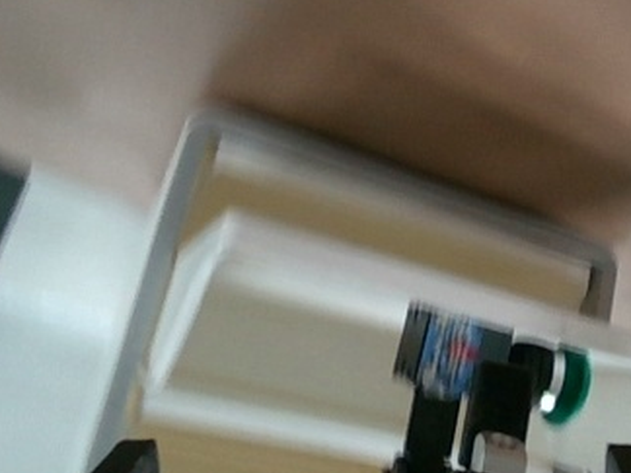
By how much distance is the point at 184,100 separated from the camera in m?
0.43

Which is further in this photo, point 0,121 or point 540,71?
point 0,121

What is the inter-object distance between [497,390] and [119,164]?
0.40 m

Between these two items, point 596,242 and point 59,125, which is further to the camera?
point 59,125

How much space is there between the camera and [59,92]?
478 millimetres

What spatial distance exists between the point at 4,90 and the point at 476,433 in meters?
0.37

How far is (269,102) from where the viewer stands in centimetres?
39.0

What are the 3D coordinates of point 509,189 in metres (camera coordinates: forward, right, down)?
(0.412, 0.109, -0.026)

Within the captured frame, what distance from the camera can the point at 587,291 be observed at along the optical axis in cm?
48.2

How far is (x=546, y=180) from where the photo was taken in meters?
0.38

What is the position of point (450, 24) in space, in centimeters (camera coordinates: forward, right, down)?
(25.6, 4.7, -7.4)

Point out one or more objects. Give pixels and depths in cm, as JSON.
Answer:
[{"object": "button", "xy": [565, 380], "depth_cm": 35.0}]

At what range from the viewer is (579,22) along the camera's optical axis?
228mm

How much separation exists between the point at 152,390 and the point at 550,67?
0.824 ft

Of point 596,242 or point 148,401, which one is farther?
point 596,242

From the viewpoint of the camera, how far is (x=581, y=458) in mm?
406

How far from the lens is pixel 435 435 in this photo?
1.233 ft

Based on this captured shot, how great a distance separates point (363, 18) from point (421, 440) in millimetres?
212
